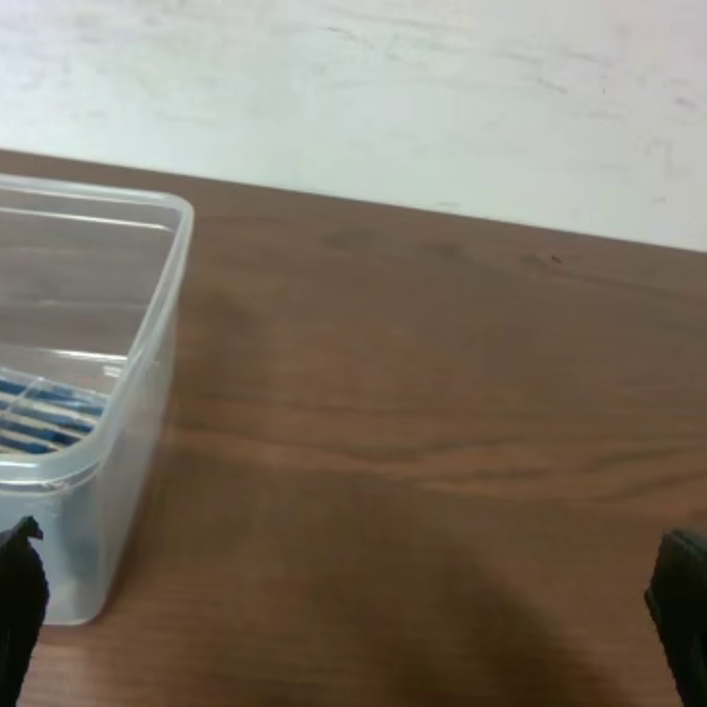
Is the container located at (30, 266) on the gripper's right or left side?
Left.
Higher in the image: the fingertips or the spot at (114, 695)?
The fingertips.
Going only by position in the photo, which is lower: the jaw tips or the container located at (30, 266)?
The jaw tips.
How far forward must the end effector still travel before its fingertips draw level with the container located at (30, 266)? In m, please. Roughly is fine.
About 0.24 m.
